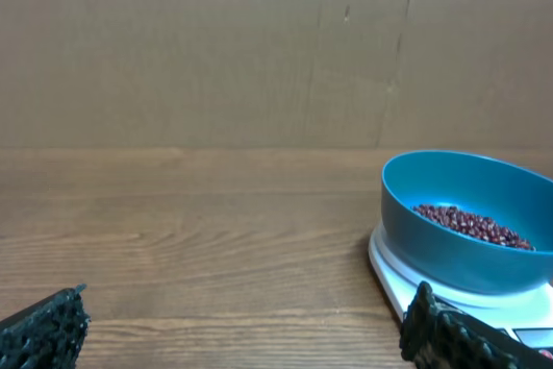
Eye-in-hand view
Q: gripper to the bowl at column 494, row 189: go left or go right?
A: Right.
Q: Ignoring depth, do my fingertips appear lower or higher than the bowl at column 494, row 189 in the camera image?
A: Lower.
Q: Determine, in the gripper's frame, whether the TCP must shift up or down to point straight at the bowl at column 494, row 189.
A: Down.
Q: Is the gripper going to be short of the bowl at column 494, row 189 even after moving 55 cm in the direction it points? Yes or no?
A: No.
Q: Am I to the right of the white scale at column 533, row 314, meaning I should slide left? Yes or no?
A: No.
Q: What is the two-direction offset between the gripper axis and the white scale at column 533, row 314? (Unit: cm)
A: 23.6 cm to the right, then 14.4 cm down.
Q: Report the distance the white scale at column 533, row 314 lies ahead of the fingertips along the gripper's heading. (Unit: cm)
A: 13.4 cm.
